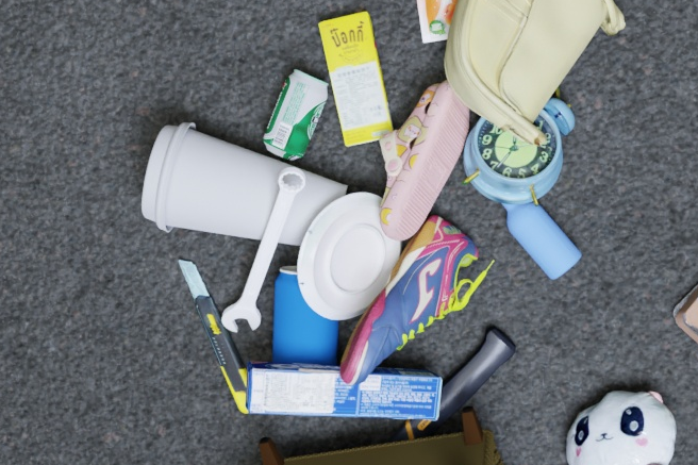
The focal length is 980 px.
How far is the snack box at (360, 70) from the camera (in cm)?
116.7
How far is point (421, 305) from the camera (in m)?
1.081
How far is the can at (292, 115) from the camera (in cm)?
116.7
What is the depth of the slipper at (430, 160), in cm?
114.6
